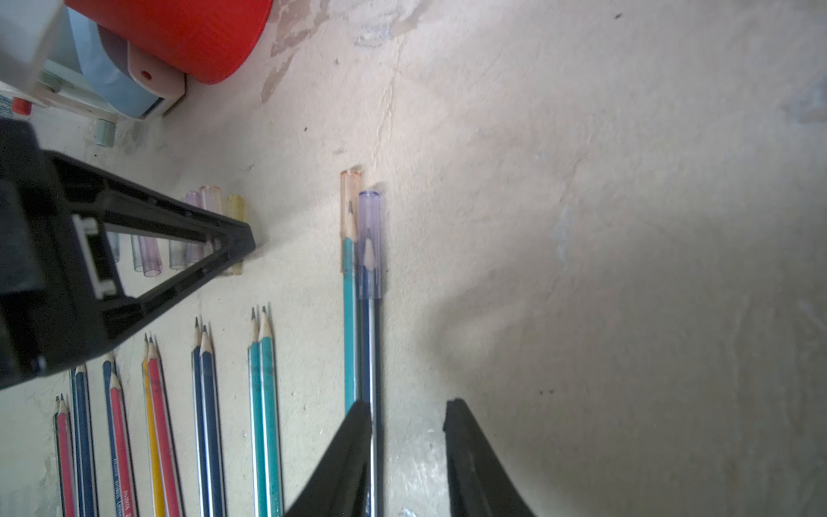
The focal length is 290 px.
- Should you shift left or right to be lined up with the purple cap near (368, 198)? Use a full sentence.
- To grasp the purple cap near (368, 198), the jaws have to slide left.
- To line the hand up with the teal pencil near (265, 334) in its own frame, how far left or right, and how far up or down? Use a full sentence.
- Aligning the claw with the teal pencil near (265, 334) in gripper coordinates takes 82 millimetres to the left and 22 millimetres down.
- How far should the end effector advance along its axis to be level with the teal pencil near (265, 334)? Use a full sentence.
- The fingertips would come level with the teal pencil near (265, 334) after a forward move of 65 millimetres.
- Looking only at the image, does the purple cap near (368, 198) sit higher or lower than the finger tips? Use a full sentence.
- The purple cap near (368, 198) is higher in the image.
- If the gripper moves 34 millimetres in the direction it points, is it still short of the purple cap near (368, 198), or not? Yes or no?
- Yes.
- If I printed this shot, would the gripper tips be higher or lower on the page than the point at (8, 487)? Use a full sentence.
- The gripper tips are higher in the shot.
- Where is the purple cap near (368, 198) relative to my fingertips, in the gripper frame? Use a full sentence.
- In the end effector's own frame, reaching the purple cap near (368, 198) takes a move of 21 millimetres to the left, 47 millimetres up and 80 millimetres forward.
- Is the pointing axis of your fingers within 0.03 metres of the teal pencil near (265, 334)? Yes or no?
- No.
